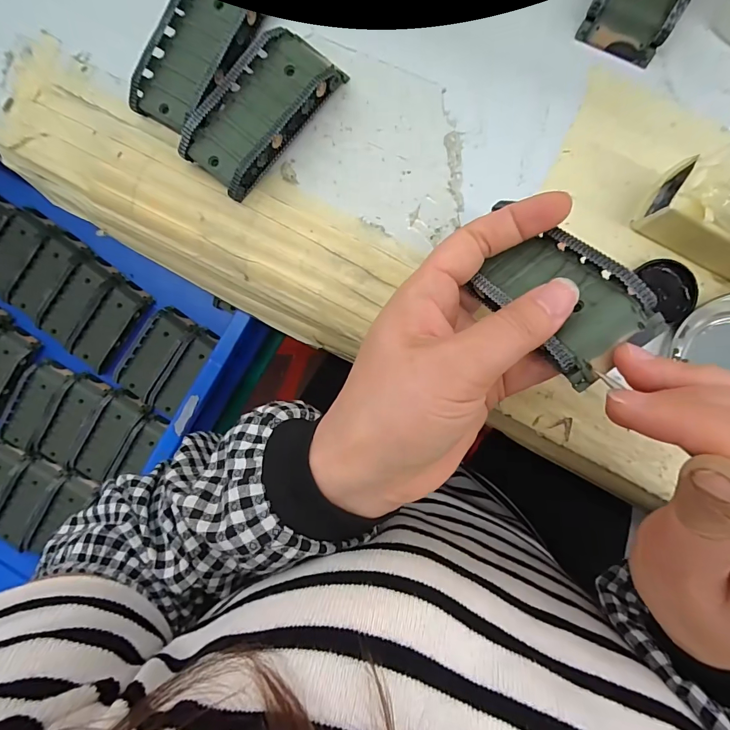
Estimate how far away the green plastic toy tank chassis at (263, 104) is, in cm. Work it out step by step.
Endpoints: (312, 47), (206, 171)
Physical size ≈ 9.3 cm
Size in pixels = √((312 − 206)² + (171 − 47)²) = 163 px
Focal length ≈ 400 px
Distance from the camera = focal length × physical size ÷ size in pixels = 400 × 9.3 ÷ 163 = 22.8 cm
